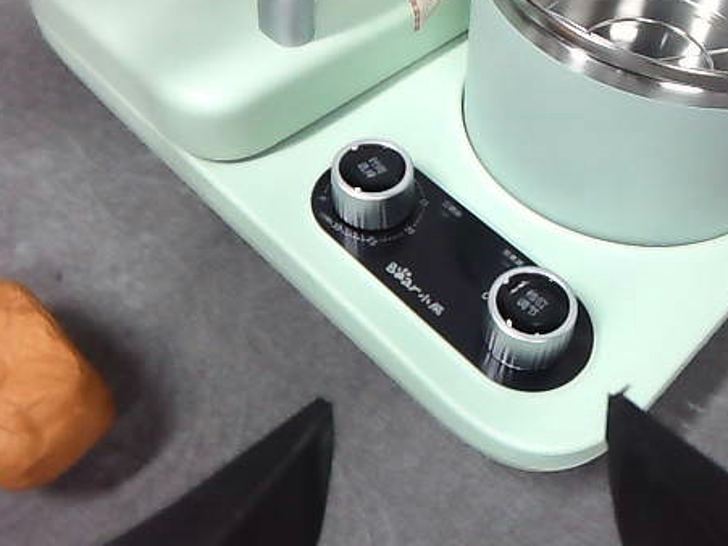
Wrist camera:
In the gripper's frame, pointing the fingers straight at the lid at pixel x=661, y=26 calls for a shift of 9 cm right and 5 cm up.
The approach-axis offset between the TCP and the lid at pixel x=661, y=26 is 24 cm.
